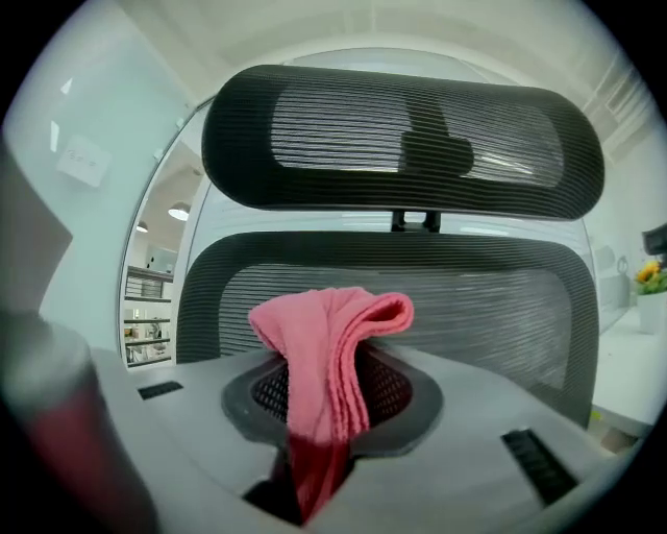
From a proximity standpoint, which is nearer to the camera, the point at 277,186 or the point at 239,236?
the point at 277,186

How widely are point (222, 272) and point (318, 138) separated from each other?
0.17 meters

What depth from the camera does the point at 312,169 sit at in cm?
10.7

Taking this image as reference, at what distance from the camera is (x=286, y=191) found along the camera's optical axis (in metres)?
0.11

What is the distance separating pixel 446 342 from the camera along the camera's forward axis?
11.6 cm

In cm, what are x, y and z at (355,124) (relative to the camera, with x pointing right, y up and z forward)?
(1.7, 10.7, 9.7)

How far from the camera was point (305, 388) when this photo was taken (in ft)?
0.23

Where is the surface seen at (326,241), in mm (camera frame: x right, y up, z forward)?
(-8, 23, 158)

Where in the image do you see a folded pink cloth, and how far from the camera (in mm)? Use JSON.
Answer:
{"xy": [327, 359], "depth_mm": 76}

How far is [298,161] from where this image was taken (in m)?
0.10

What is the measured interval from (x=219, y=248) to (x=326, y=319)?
0.16 metres

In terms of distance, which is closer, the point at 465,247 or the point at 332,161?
the point at 332,161

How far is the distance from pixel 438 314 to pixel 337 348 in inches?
4.06

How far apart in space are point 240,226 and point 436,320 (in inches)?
14.00

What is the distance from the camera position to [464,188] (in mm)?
101

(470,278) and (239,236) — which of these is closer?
(470,278)

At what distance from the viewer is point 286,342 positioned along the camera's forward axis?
3.17 inches

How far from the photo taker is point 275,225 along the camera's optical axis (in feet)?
0.93
